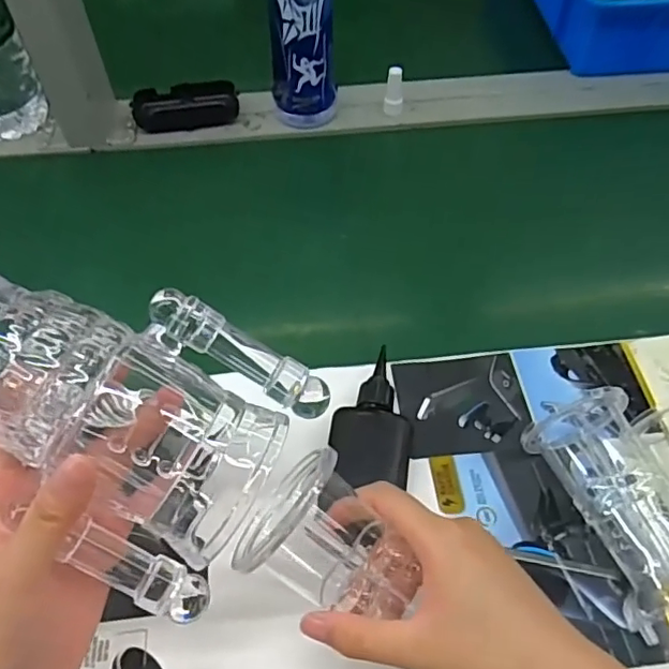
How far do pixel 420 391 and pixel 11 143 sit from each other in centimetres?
51.0

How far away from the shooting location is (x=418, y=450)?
1.382 feet

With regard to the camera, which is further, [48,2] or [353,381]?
[48,2]

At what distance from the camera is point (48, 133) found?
0.638 meters

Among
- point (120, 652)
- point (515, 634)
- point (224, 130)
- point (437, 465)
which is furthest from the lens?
point (224, 130)

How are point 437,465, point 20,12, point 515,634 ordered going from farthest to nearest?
point 20,12 → point 437,465 → point 515,634

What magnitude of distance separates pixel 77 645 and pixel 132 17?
2.935 feet

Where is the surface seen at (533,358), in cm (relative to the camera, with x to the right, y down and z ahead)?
(15.4, 1.9, 46.6)

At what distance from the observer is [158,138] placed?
647 millimetres

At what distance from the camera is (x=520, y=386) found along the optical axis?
1.477 ft

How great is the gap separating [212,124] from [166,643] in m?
0.507

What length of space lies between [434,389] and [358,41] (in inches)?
25.61

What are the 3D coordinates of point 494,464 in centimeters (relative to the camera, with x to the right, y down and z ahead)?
(11.1, 9.1, 41.7)

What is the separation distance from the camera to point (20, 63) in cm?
60.5

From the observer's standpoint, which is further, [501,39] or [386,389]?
[501,39]

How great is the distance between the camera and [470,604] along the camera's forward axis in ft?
0.873

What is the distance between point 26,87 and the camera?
2.035 ft

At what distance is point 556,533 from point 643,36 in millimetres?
563

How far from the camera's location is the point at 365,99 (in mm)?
651

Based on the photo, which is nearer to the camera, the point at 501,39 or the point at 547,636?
the point at 547,636

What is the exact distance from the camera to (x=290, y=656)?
0.343m

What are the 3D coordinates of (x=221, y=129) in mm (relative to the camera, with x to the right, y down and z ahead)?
(-123, -223, 651)

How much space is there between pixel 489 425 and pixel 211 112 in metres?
0.446
